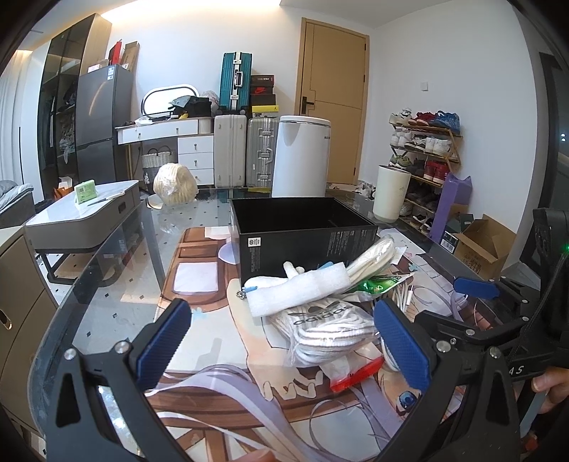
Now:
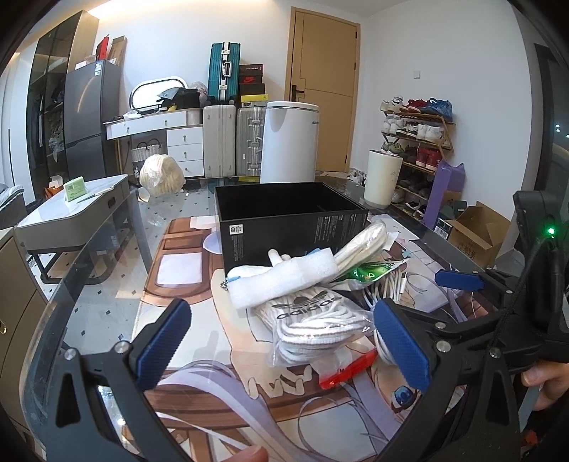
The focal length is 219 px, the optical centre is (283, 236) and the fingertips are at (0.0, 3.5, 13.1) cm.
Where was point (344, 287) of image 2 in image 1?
[354, 298]
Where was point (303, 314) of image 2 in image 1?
[318, 321]
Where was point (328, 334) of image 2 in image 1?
[341, 337]
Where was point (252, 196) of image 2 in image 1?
[268, 210]
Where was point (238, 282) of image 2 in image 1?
[257, 292]
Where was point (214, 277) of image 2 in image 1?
[230, 286]
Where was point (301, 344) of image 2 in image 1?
[316, 346]
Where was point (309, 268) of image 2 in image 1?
[324, 280]
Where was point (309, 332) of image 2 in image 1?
[325, 335]
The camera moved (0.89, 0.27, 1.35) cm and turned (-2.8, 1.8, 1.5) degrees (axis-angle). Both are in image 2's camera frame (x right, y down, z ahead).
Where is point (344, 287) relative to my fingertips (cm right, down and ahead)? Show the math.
Same point in image 1: (354, 298)
Lens distortion: small
Without the rotation = (354, 298) rotated by (2.8, -1.8, -1.5) degrees = (347, 284)
Parallax in x = 347 - 344 = 3 px, too small to triangulate
Depth by eye: about 19.2 cm
Right of the camera: about 5.6 cm
Down from the camera: about 4.7 cm
Offset = (right, down, depth) - fingertips = (5.6, 4.7, 19.2) - (0.0, 3.5, 13.1) = (5.6, 1.2, 6.1) cm
Between the fingers? no
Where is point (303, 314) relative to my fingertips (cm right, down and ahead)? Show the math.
Same point in image 1: (318, 321)
Lens distortion: too large to triangulate
Depth by eye: about 13.0 cm
Right of the camera: about 1.3 cm
Down from the camera: about 4.9 cm
Offset = (right, down, depth) - fingertips = (1.3, 4.9, 13.0) - (0.0, 3.5, 13.1) = (1.3, 1.4, -0.1) cm
Between the fingers? maybe
